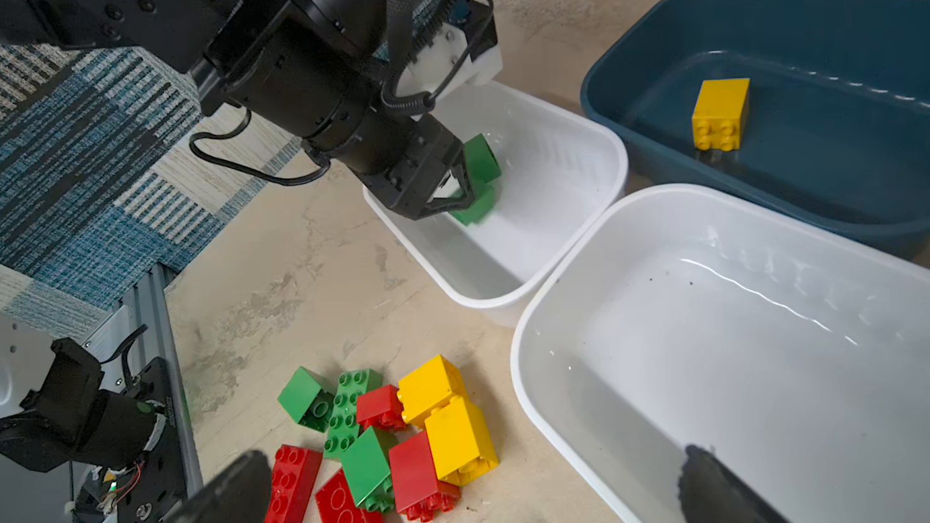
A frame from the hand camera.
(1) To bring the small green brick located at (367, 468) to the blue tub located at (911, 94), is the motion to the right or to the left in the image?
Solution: right
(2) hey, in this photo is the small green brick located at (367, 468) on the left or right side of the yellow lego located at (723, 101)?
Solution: left
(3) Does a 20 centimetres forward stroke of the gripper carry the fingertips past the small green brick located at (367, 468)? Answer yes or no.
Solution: yes
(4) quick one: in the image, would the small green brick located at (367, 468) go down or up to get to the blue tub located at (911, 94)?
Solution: up
